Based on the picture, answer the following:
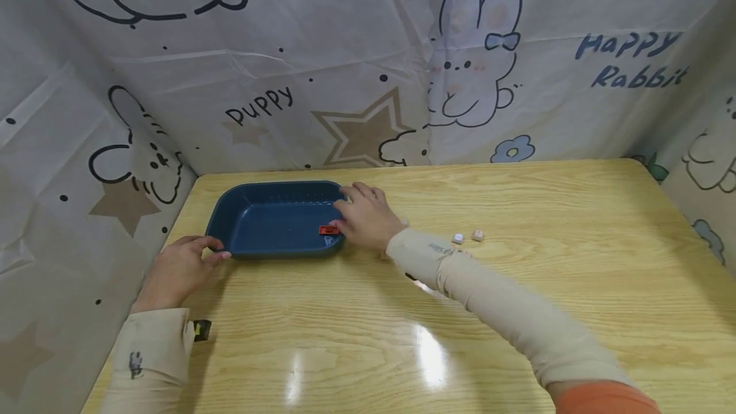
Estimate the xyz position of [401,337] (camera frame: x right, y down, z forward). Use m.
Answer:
(0.041, 0.221, 0.440)

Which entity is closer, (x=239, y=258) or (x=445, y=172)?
(x=239, y=258)

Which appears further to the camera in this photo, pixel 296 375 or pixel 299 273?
pixel 299 273

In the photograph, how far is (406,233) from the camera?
1.248 ft

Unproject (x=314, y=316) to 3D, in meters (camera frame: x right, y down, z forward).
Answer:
(-0.098, 0.196, 0.463)

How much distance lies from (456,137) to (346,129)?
228 mm

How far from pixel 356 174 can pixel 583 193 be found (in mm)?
477

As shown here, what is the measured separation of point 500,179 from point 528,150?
0.095m

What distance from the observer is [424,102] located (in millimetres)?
518

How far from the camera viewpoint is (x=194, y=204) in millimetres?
622

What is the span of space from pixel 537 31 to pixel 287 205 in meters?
0.561

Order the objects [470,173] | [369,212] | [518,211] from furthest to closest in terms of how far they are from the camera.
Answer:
[470,173]
[518,211]
[369,212]

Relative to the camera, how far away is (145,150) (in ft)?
1.781

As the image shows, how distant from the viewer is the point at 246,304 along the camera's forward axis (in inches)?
18.78

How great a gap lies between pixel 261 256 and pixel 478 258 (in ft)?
1.297

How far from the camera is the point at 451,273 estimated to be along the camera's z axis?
0.327 m

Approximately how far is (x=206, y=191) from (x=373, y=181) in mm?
370

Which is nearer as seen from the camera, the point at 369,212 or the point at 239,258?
the point at 369,212

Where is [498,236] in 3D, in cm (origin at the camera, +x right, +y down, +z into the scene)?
(23.4, 6.0, 54.0)

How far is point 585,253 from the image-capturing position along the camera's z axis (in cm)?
50.8

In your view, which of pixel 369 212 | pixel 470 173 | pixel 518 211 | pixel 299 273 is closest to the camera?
pixel 369 212

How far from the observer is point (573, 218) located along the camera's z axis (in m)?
0.554

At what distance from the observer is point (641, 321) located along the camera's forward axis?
44.0 cm
